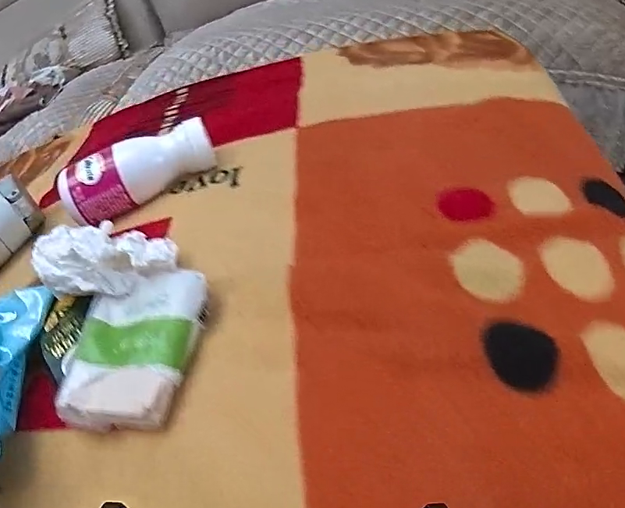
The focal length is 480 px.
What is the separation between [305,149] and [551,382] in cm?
22.0

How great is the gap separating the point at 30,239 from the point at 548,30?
93.9 centimetres

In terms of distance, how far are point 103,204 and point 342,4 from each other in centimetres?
97.6

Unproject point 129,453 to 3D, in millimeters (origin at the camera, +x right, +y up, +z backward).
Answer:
(-76, -80, -176)

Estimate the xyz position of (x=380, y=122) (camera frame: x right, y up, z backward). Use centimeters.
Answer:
(4.6, 9.1, -32.0)

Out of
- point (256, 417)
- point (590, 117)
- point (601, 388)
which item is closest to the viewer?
point (601, 388)

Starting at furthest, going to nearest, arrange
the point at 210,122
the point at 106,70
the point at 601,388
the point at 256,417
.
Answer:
1. the point at 106,70
2. the point at 210,122
3. the point at 256,417
4. the point at 601,388

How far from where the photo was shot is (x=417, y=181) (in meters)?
0.258

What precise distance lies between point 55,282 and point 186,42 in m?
1.176

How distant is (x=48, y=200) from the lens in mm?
413

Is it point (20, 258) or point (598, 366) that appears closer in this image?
point (598, 366)

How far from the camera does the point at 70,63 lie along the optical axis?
147.2 cm

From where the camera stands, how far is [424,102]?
33.1 cm

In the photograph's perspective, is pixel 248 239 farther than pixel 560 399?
Yes

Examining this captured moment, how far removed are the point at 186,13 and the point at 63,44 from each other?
453 millimetres

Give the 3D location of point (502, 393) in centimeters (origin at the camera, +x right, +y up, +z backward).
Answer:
(6.7, -4.5, -15.4)

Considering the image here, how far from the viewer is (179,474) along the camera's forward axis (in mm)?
163

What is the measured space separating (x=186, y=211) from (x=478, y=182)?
0.177m

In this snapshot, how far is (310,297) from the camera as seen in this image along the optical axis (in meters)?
0.213

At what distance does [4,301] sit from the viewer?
231mm

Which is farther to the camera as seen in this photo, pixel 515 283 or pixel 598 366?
pixel 515 283

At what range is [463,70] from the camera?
0.363 meters

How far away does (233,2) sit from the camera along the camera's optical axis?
1401 millimetres
